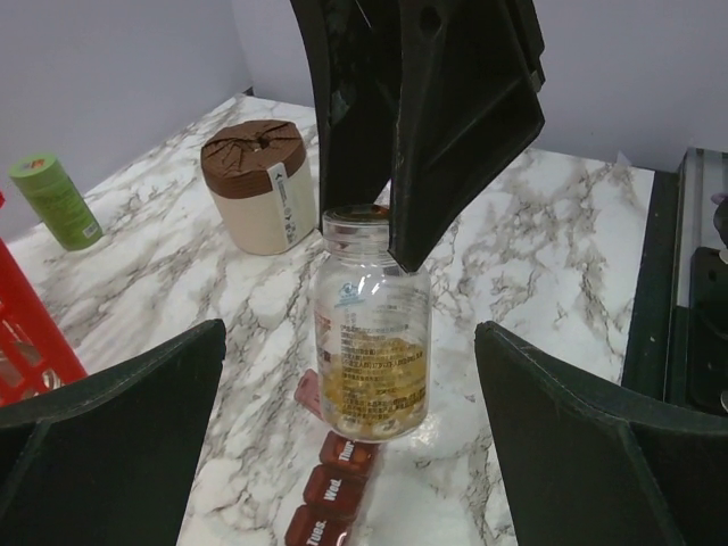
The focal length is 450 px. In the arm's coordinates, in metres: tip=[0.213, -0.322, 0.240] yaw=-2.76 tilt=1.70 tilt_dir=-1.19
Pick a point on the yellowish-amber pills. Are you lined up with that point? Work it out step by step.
Yellowish-amber pills: at (374, 393)
Where the gripper would land, going straight down: (356, 390)
Error right in the picture ≈ 0.006 m
Error up in the picture ≈ 0.000 m
Picture right, in the arm's axes = (cos(yaw), sin(yaw)) = (cos(-2.76), sin(-2.76)) = (-0.928, -0.372)
Picture up, in the arm's axes = (-sin(yaw), cos(yaw)) = (0.372, -0.928)
Move = error right × picture right + error up × picture up = 0.006 × (-0.928, -0.372) + 0.000 × (0.372, -0.928) = (-0.006, -0.002) m
New position = tip + move = (0.213, -0.322) + (-0.006, -0.002) = (0.207, -0.324) m
Length of the move = √((-0.006)² + (-0.002)²) = 0.006 m
Lined up (within 0.02 m)? 0.006 < 0.02, so yes
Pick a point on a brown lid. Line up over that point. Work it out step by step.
Brown lid: at (259, 181)
Where the gripper would land, going straight down: (356, 390)
Error right in the picture ≈ -0.109 m
Error up in the picture ≈ 0.292 m
Picture right, in the arm's axes = (cos(yaw), sin(yaw)) = (cos(-2.76), sin(-2.76)) = (-0.928, -0.372)
Picture up, in the arm's axes = (-sin(yaw), cos(yaw)) = (0.372, -0.928)
Move = error right × picture right + error up × picture up = -0.109 × (-0.928, -0.372) + 0.292 × (0.372, -0.928) = (0.210, -0.230) m
New position = tip + move = (0.213, -0.322) + (0.210, -0.230) = (0.423, -0.552) m
Length of the move = √(0.210² + (-0.230)²) = 0.311 m
Lined up already (within 0.02 m)? 0.311 ≥ 0.02, so no
